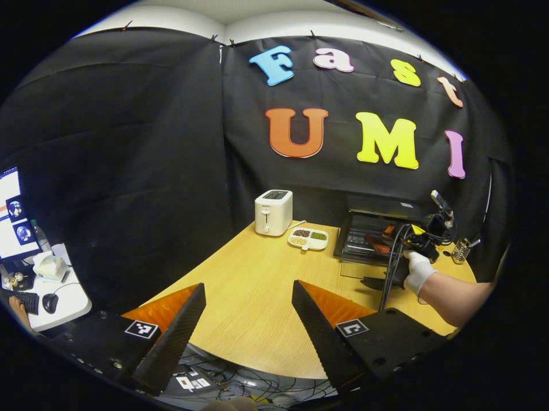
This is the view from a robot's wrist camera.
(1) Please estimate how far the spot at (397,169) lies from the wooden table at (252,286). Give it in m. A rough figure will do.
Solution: Roughly 0.85 m in a straight line.
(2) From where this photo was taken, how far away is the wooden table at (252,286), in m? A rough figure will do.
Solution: Approximately 0.44 m.
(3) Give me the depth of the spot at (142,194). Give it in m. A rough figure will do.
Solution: Around 0.59 m.
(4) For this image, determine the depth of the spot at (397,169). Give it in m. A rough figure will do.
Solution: Close to 0.73 m.
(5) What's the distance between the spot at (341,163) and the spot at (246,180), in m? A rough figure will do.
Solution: Straight line: 0.52 m.
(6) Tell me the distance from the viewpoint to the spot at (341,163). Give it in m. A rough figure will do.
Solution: Approximately 0.82 m.
